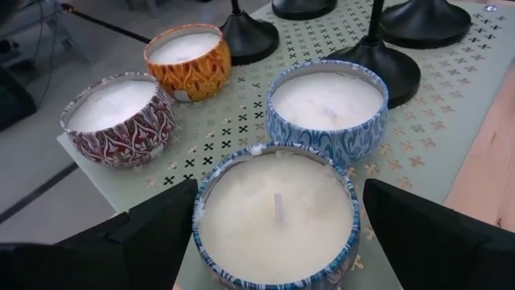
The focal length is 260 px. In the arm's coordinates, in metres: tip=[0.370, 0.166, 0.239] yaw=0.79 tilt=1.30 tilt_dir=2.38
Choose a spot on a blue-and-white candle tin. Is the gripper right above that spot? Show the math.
Blue-and-white candle tin: at (273, 217)
Spot straight below the gripper: (283, 192)
Offset right in the image ≈ -0.005 m
Offset up in the image ≈ -0.011 m
Image right, in the arm's axes = (cos(yaw), sin(yaw)) = (cos(0.79), sin(0.79)) = (0.704, 0.710)
Image up, in the arm's axes = (-sin(yaw), cos(yaw)) = (-0.710, 0.704)
Move = offset right × image right + offset up × image up = -0.005 × (0.704, 0.710) + (-0.011) × (-0.710, 0.704) = (0.004, -0.011) m
Goal = tip + move = (0.370, 0.166) + (0.004, -0.011) = (0.374, 0.155) m
Length of the move = √(0.004² + (-0.011)²) = 0.012 m
Lined up (within 0.02 m)? 0.012 < 0.02, so yes
